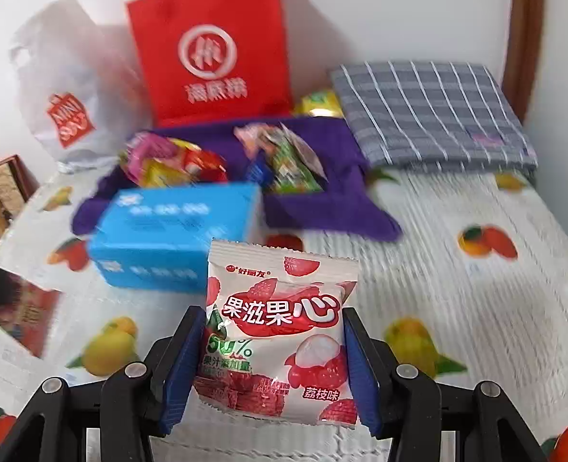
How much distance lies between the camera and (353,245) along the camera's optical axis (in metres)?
0.28

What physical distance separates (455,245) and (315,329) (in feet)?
0.78

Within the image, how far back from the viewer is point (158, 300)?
0.810 ft

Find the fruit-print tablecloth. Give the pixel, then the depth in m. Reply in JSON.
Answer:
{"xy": [506, 320], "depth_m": 0.199}

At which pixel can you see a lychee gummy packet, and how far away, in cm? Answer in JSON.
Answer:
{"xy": [280, 334], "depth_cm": 9.9}

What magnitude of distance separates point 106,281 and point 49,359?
0.338 feet

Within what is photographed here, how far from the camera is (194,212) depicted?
0.24m

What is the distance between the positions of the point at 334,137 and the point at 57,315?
40.9 centimetres

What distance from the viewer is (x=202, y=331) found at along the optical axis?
104 mm

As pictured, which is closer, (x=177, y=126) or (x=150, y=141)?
(x=150, y=141)

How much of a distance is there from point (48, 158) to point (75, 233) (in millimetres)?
509

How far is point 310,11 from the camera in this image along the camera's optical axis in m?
0.40

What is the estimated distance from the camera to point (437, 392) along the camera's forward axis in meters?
0.06

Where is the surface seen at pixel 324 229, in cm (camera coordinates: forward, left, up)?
(29.6, -4.1, 0.1)

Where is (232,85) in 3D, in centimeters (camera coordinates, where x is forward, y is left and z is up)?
(40.3, 7.6, 22.0)

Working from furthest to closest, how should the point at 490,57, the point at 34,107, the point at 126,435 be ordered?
the point at 490,57 → the point at 34,107 → the point at 126,435

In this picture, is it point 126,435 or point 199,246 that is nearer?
point 126,435

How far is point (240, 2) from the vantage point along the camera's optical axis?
0.31m

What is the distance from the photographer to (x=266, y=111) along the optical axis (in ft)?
1.43
